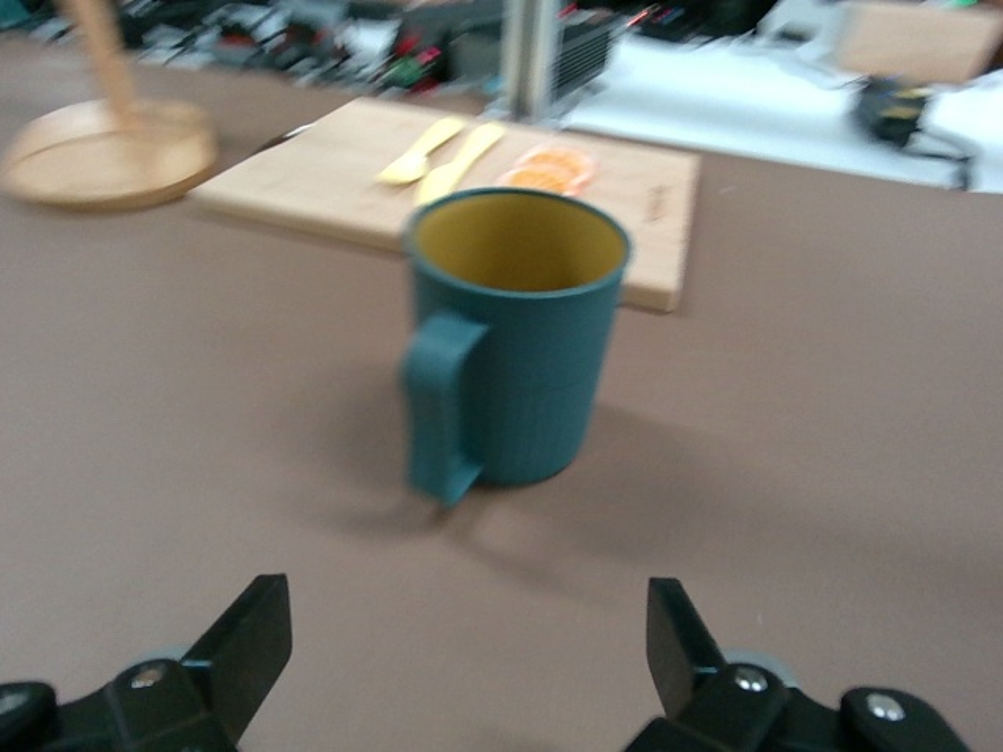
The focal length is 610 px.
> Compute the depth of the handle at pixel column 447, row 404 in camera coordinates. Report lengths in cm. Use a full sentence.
In camera coordinates, the handle at pixel column 447, row 404 has a depth of 20.0 cm.
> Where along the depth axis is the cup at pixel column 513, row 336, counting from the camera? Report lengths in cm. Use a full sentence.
The cup at pixel column 513, row 336 sits 20.3 cm from the camera.
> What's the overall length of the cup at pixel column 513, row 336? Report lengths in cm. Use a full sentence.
At its longest, the cup at pixel column 513, row 336 measures roughly 12.1 cm.
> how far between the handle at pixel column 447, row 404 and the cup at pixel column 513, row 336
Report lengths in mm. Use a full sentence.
As the crow flies, the handle at pixel column 447, row 404 to the cup at pixel column 513, row 336 is 32 mm.
